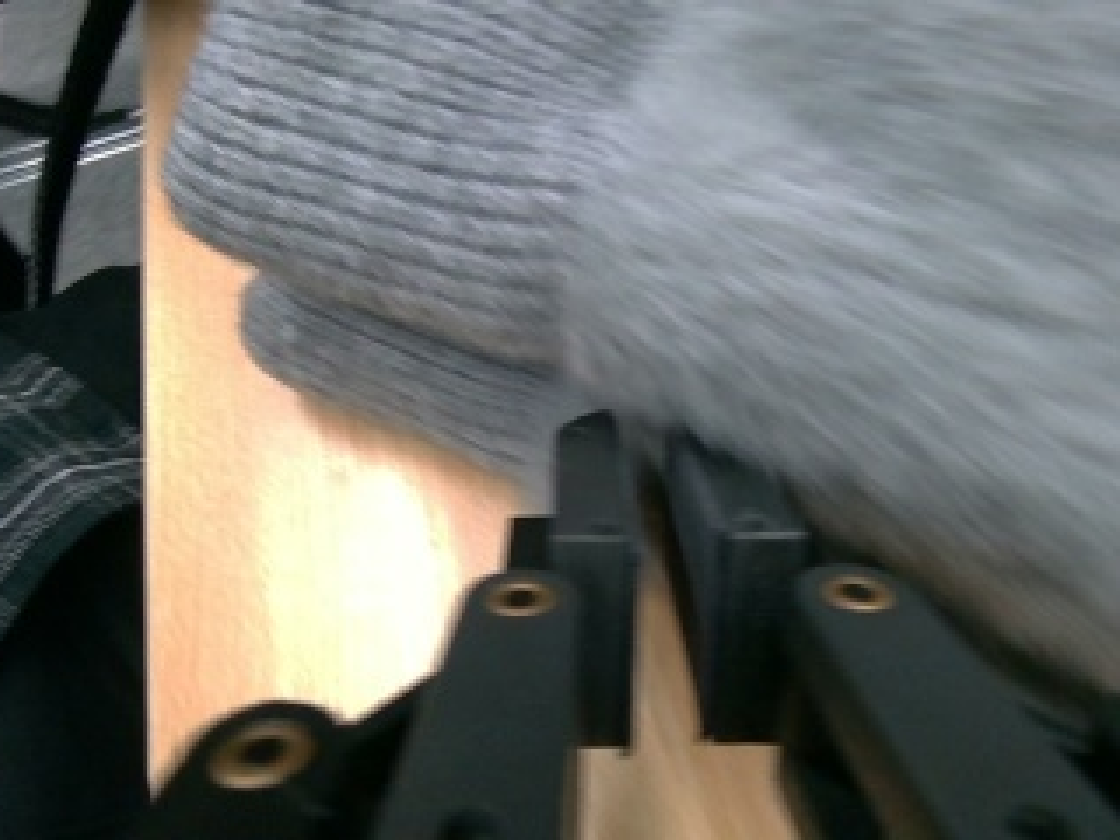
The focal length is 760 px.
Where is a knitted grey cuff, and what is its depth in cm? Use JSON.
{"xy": [488, 407], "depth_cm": 11.8}
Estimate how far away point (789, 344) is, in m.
0.08
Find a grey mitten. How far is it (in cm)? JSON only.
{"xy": [946, 274], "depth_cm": 8.0}
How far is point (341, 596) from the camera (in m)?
0.13
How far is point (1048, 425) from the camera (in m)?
0.07
